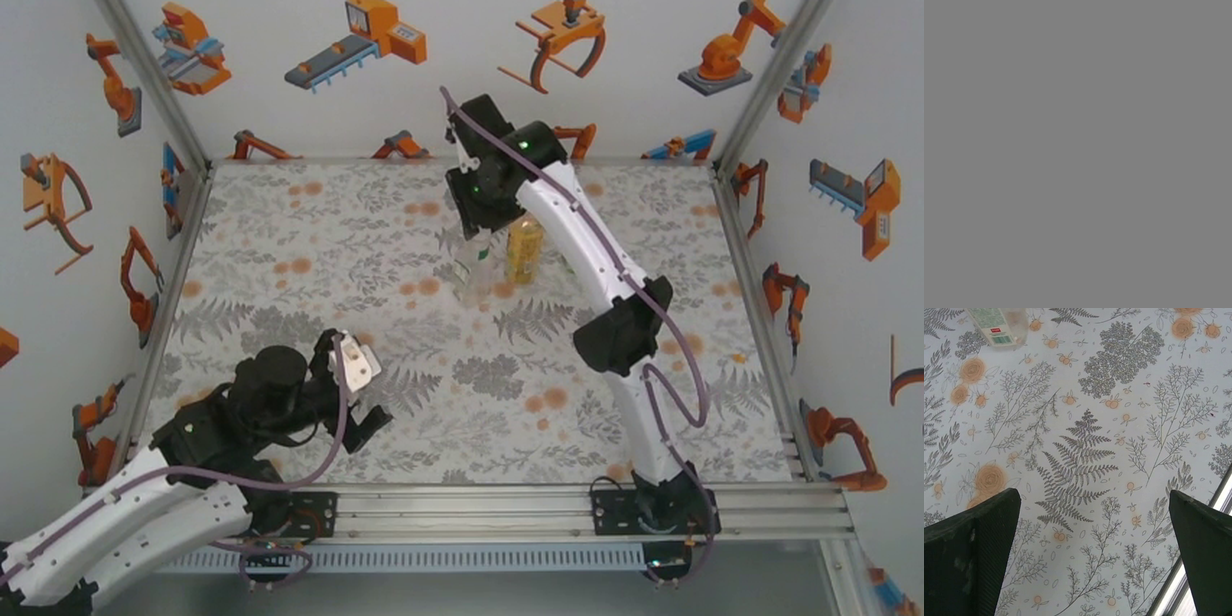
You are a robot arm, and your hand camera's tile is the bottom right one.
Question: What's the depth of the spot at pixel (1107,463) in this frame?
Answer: 31.9 centimeters

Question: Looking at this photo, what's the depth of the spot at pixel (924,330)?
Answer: 42.0 centimeters

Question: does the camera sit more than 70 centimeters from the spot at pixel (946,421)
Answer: Nope

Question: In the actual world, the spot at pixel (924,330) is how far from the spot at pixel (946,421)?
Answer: 17.0 centimeters

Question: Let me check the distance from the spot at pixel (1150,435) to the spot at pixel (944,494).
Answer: 29.0 centimeters

